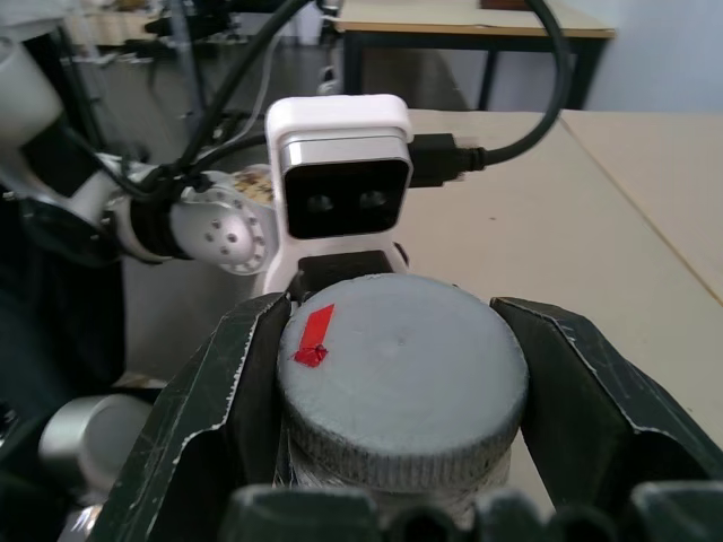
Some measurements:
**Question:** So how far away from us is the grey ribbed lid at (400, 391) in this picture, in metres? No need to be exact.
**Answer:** 0.07m

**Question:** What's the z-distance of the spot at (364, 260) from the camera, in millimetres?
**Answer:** 170mm

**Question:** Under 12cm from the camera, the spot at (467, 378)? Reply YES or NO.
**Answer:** YES

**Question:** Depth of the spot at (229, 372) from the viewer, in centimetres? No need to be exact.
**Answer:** 7cm

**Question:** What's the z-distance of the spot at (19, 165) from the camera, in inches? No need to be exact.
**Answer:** 10in

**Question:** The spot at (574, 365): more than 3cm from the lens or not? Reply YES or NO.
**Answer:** YES

